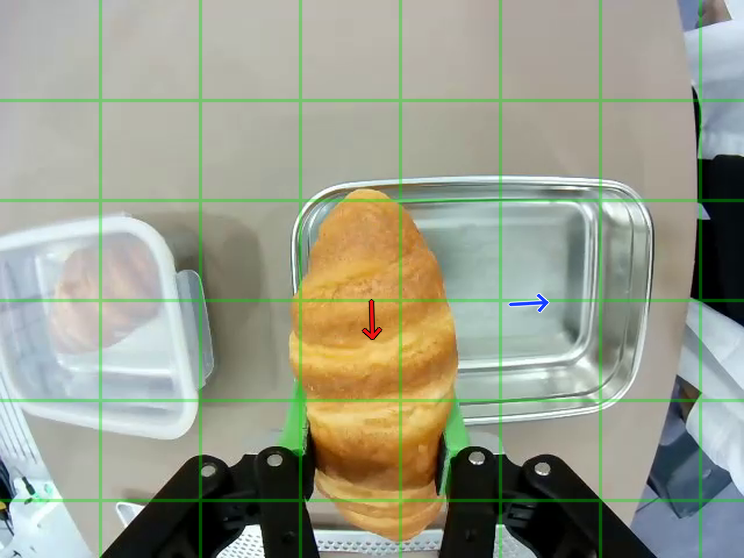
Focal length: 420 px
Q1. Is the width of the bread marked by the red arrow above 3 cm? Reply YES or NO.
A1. YES.

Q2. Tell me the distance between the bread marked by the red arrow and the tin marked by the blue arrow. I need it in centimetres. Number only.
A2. 17.9

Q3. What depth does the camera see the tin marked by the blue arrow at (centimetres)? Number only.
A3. 25.0

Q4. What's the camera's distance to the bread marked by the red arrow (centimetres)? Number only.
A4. 10.9

